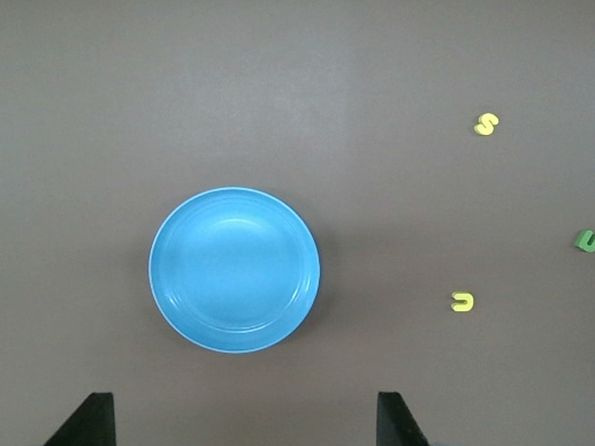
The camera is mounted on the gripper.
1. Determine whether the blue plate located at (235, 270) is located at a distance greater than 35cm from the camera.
yes
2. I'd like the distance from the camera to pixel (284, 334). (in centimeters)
Around 52.5cm.
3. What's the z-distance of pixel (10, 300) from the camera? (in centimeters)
53.0cm from the camera.
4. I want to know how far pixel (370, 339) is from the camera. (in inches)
I'd estimate 22.0in.
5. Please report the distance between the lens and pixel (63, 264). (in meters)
About 0.528m from the camera.
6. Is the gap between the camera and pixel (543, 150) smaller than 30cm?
no
